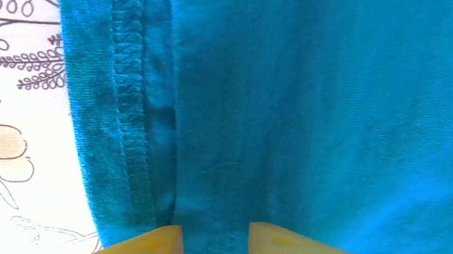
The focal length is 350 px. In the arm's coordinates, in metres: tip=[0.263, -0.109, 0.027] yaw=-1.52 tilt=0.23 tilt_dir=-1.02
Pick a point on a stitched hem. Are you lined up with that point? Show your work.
Stitched hem: at (131, 78)
Spot straight below the gripper: (210, 221)
Gap right in the image: about -0.019 m
Gap up in the image: about 0.044 m
Image right, in the arm's axes = (cos(yaw), sin(yaw)) = (cos(-1.52), sin(-1.52)) = (0.051, -0.999)
Image up, in the arm's axes = (-sin(yaw), cos(yaw)) = (0.999, 0.051)
Move = gap right * image right + gap up * image up = -0.019 * (0.051, -0.999) + 0.044 * (0.999, 0.051) = (0.043, 0.021) m
Goal = tip + move = (0.263, -0.109) + (0.043, 0.021) = (0.306, -0.088) m
Length of the move = sqrt(0.043^2 + 0.021^2) = 0.048 m
Lined up (within 0.02 m)? 0.048 >= 0.02, so no
